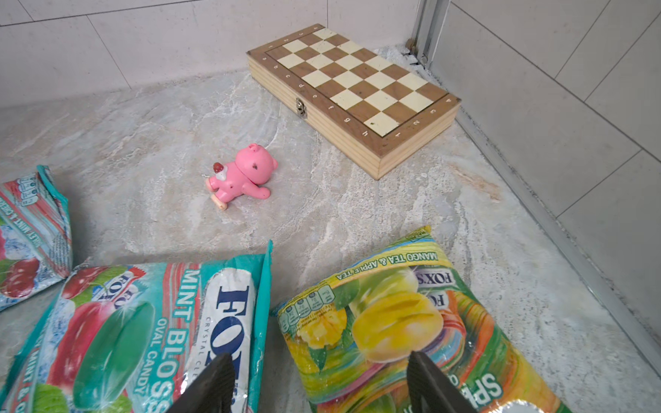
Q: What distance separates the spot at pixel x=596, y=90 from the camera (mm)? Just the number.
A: 223
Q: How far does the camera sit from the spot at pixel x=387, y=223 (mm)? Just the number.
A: 224
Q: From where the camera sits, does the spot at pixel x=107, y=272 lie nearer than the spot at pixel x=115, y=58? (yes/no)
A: yes
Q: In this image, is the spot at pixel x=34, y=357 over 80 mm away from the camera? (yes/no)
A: yes
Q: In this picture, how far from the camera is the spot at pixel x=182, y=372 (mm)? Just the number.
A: 131
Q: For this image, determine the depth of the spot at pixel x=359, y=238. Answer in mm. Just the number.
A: 215
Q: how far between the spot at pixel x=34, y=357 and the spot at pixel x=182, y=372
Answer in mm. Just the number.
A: 87
